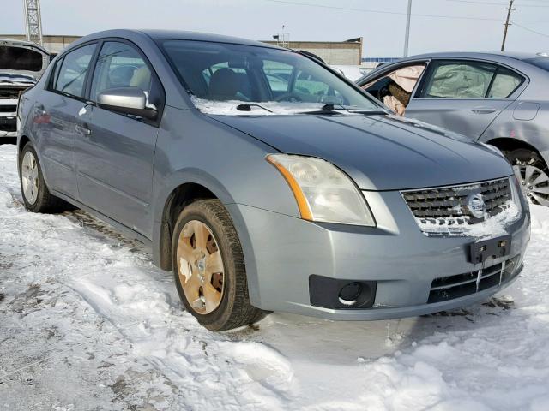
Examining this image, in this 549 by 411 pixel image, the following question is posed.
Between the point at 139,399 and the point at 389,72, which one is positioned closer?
the point at 139,399

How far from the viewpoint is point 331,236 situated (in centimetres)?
231

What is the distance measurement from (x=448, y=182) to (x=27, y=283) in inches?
101

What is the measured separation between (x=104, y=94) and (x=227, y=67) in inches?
31.9

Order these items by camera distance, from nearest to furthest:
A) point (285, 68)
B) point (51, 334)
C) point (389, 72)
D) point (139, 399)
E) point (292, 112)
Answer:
point (139, 399) < point (51, 334) < point (292, 112) < point (285, 68) < point (389, 72)

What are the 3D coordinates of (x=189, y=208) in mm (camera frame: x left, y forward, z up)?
(451, 2861, -16)

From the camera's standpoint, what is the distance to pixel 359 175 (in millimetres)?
2404

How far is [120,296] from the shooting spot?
319 cm

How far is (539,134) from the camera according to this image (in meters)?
4.82

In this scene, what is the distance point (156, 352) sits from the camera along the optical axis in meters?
2.58

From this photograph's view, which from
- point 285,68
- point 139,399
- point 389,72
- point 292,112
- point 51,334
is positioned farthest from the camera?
point 389,72

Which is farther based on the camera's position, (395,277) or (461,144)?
(461,144)

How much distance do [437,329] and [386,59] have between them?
3768 centimetres

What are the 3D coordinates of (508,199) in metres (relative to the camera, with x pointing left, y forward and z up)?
(-1.25, 2.89, 0.03)

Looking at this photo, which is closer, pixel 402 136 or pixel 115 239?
pixel 402 136

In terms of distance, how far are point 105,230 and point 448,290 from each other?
9.91 feet

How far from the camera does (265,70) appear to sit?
3.78 metres

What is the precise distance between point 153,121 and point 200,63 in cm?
53

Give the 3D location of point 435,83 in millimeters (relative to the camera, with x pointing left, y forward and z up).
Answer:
(-1660, 5594, 1262)

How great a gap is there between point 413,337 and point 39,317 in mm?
1988

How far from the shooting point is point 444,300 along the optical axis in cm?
250

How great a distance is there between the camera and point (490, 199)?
8.86 feet

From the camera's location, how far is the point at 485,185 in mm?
2689
